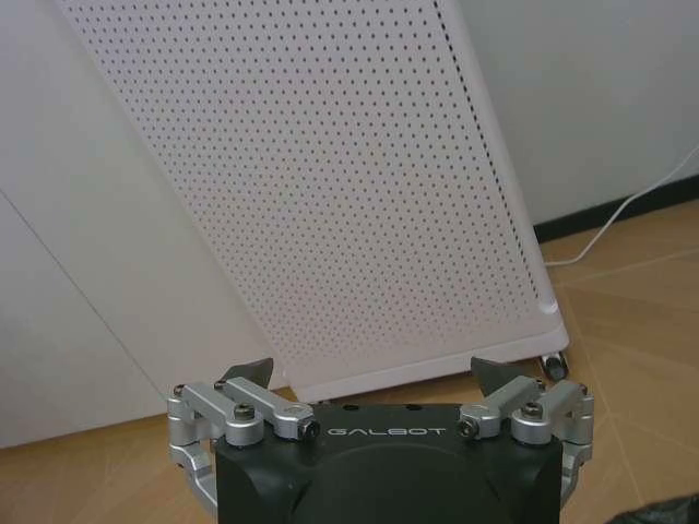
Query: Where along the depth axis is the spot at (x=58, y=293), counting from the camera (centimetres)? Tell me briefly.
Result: From where the picture was taken, the spot at (x=58, y=293) is about 103.0 cm away.
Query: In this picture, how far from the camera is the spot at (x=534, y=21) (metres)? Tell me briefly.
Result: In this image, the depth of the spot at (x=534, y=21) is roughly 0.963 m.
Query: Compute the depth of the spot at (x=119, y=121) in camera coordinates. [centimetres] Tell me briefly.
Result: The spot at (x=119, y=121) is at a depth of 76.7 cm.
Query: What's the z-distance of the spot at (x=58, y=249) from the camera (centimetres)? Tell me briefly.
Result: From the lens, the spot at (x=58, y=249) is about 96.1 cm away.
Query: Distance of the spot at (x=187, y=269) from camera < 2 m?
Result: Yes
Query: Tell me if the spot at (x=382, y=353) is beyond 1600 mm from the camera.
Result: No
